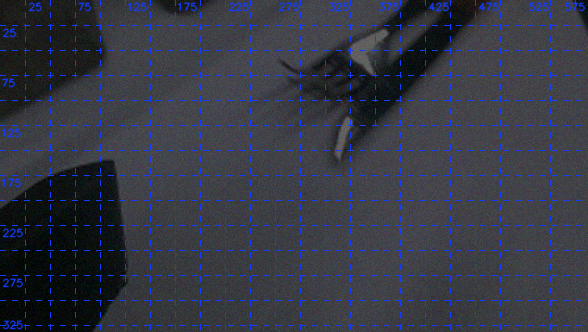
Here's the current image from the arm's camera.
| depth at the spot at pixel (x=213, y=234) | 157 millimeters |
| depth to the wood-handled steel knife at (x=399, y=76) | 202 millimeters |
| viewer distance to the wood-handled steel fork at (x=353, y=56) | 209 millimeters |
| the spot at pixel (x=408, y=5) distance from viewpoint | 229 millimeters |
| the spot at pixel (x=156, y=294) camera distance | 144 millimeters |
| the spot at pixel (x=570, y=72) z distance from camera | 216 millimeters |
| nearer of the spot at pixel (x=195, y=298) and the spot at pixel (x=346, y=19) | the spot at pixel (x=195, y=298) |
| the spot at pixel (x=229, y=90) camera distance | 195 millimeters |
